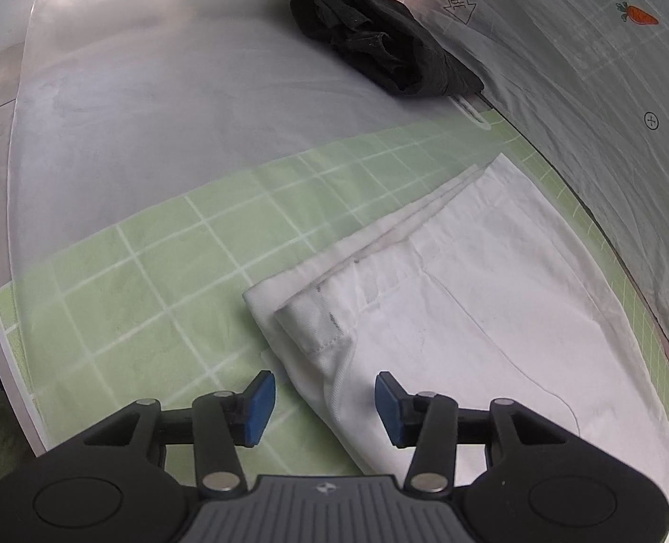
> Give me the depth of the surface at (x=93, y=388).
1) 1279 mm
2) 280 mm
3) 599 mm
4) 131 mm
4
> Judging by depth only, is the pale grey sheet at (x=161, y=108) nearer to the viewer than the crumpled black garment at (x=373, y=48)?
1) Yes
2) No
1
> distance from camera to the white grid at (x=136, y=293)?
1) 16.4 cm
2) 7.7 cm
1
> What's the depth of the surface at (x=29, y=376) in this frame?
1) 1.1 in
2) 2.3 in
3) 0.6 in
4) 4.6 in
4
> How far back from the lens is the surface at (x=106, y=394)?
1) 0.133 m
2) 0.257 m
1
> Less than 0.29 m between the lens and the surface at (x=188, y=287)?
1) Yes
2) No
1
